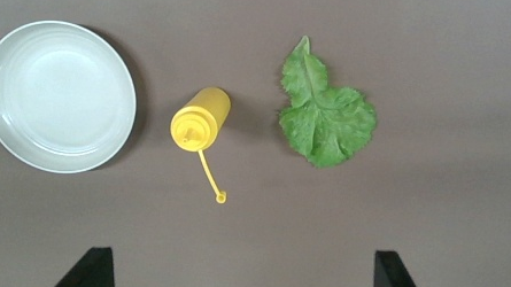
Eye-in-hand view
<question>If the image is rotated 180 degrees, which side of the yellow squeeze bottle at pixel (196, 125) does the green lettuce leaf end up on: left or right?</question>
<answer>left</answer>
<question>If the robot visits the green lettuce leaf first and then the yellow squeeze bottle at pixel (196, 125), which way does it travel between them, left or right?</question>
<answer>left</answer>
